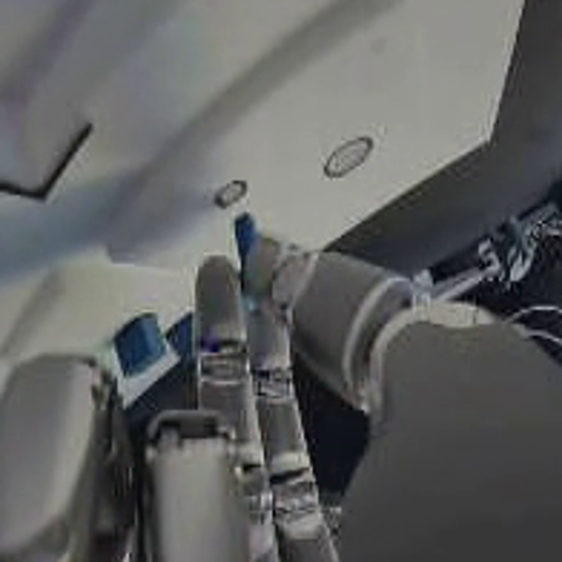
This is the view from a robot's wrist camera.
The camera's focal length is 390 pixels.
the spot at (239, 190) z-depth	14.4 cm
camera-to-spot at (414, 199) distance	27.2 cm
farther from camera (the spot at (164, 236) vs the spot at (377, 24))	the spot at (164, 236)
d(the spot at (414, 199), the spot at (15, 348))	25.1 cm
